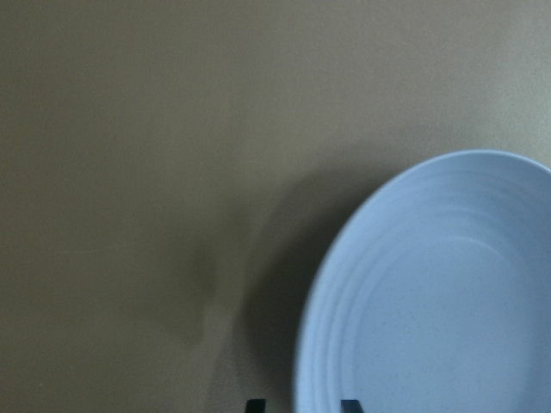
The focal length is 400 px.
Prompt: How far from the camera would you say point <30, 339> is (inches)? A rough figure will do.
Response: That's 7 in.

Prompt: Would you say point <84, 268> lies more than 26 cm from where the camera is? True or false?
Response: false

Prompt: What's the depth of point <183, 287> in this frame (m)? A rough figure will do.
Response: Close to 0.19 m.

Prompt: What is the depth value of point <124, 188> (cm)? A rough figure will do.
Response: Approximately 18 cm.

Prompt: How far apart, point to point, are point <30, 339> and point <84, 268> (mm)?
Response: It comes to 36 mm.

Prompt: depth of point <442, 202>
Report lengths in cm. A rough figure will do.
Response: Depth: 22 cm.

